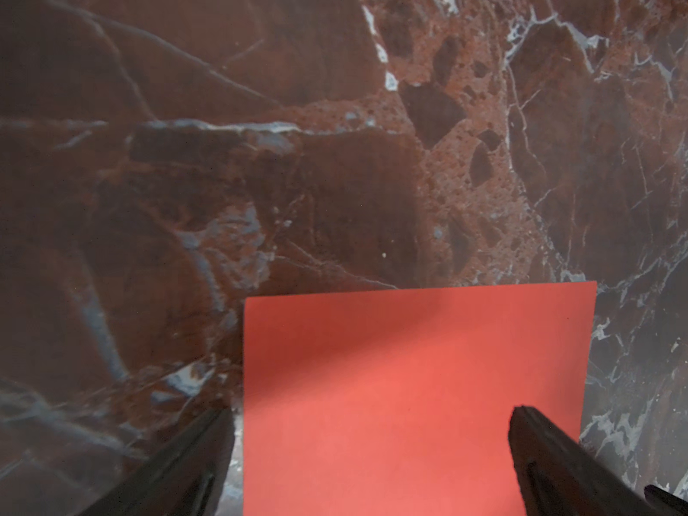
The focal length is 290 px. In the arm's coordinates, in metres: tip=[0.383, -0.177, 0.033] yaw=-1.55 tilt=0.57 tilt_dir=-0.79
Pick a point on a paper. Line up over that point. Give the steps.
Paper: pixel (409, 395)
Where the gripper would land: (345, 387)
Error right in the image ~ 0.031 m
Error up in the image ~ -0.010 m
Image right, in the arm's axes = (cos(yaw), sin(yaw)) = (cos(-1.55), sin(-1.55)) = (0.021, -1.000)
Image up, in the arm's axes = (-sin(yaw), cos(yaw)) = (1.000, 0.021)
Move = error right * image right + error up * image up = 0.031 * (0.021, -1.000) + (-0.010) * (1.000, 0.021) = (-0.009, -0.031) m
New position = tip + move = (0.383, -0.177) + (-0.009, -0.031) = (0.374, -0.208) m
Distance to move = sqrt((-0.009)**2 + (-0.031)**2) = 0.032 m
Lined up to begin with (within 0.02 m)? 0.032 >= 0.02, so no
